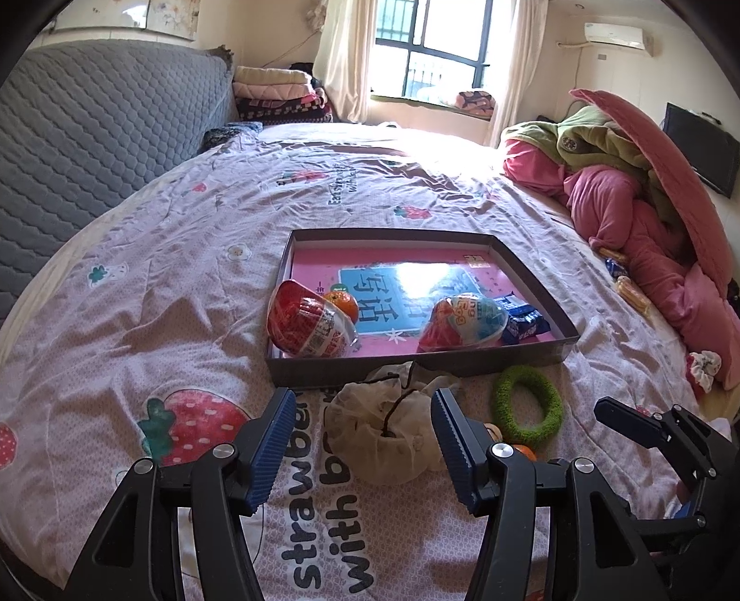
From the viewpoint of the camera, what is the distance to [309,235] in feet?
1.248

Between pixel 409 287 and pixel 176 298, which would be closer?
pixel 176 298

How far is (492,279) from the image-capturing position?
36.4 centimetres

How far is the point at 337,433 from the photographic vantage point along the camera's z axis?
17.8cm

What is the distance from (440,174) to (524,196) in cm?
27.0

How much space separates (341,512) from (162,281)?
32.2 centimetres

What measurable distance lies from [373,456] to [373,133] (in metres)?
1.447

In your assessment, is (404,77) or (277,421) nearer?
(277,421)

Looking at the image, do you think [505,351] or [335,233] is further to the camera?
[335,233]

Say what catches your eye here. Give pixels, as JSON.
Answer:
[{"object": "cream mesh pouch", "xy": [390, 434]}]

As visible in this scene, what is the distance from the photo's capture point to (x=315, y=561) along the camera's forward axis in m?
0.118

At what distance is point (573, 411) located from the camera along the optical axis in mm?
212

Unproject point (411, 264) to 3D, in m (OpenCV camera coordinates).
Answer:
(0.054, -0.047, 0.373)

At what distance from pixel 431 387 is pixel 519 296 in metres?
0.214

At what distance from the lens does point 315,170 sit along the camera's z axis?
25.51 inches

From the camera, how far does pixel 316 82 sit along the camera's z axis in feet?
5.540

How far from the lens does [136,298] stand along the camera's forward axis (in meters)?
0.267

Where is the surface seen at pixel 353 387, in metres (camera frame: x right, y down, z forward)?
(-0.011, 0.055, 0.180)
